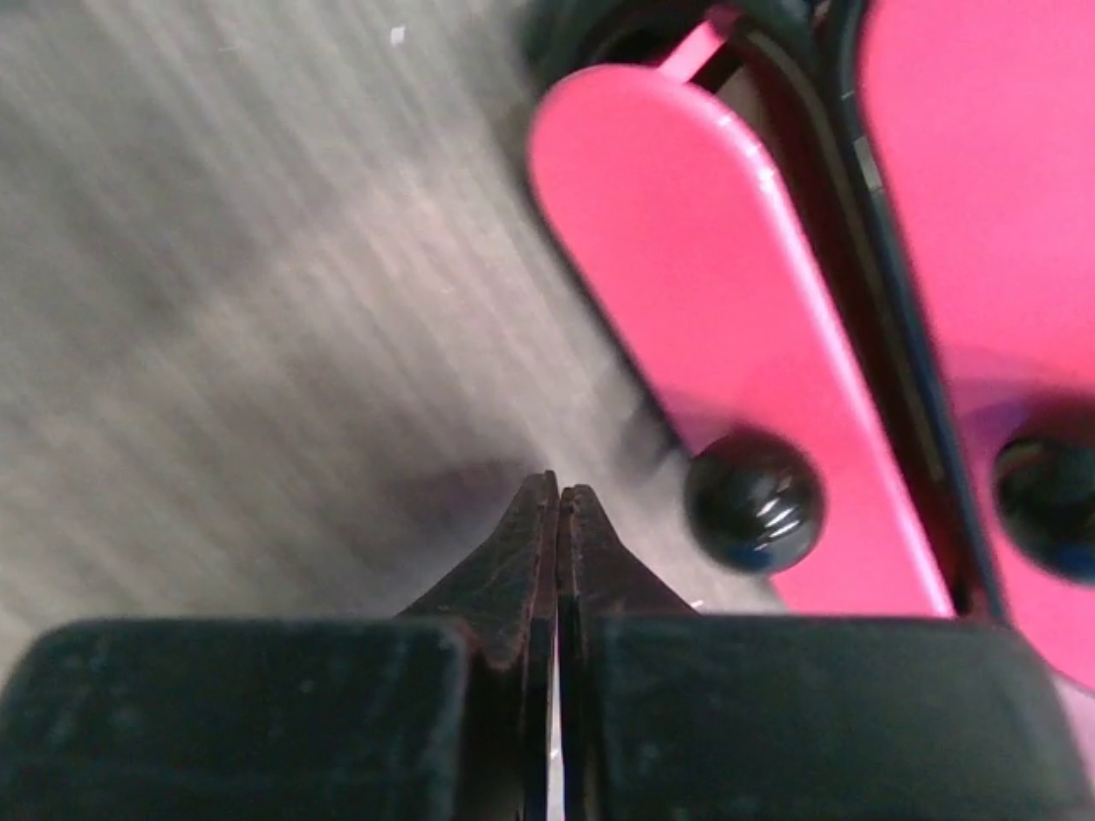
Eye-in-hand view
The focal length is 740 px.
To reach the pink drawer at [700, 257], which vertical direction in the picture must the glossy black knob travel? up
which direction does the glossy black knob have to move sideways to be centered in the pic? left
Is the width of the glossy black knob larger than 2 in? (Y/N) N
